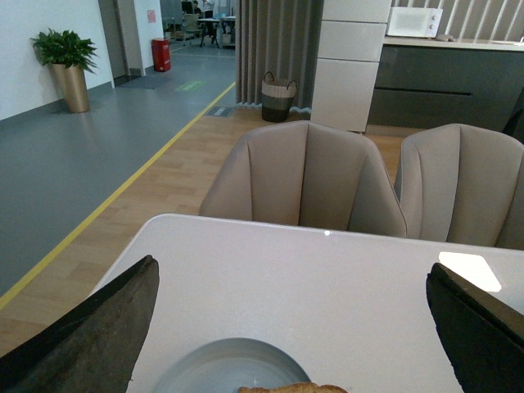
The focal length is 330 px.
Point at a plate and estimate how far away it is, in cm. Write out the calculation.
Position in the image: (226, 364)
Opposite edges: (168, 371), (293, 359)
Apparent size = sqrt((293 - 168)^2 + (371 - 359)^2) = 126 px
Actual size ≈ 16.2 cm
Depth = focal length * actual size / apparent size = 330 * 16.2 / 126 = 42.4 cm
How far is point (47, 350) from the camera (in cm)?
6.1
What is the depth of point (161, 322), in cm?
50.2
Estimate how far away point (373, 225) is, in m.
0.762
